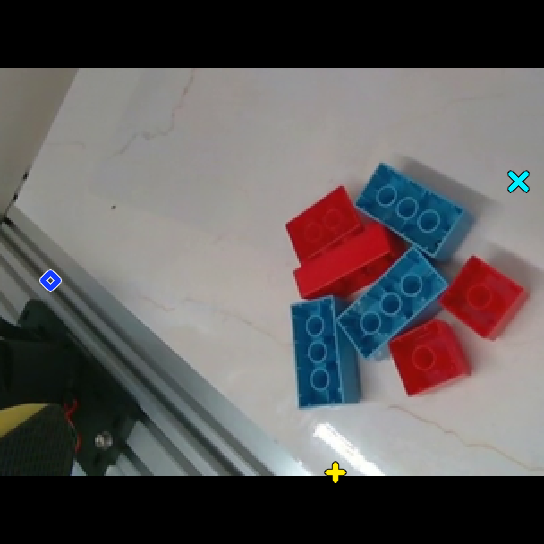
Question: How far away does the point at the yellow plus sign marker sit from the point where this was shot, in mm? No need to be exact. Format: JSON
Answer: {"value_mm": 312}

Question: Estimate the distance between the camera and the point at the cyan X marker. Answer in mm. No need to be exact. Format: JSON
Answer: {"value_mm": 277}

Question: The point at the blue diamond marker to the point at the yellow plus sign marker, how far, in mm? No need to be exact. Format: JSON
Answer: {"value_mm": 367}

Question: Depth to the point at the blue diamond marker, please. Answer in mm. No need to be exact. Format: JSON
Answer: {"value_mm": 543}

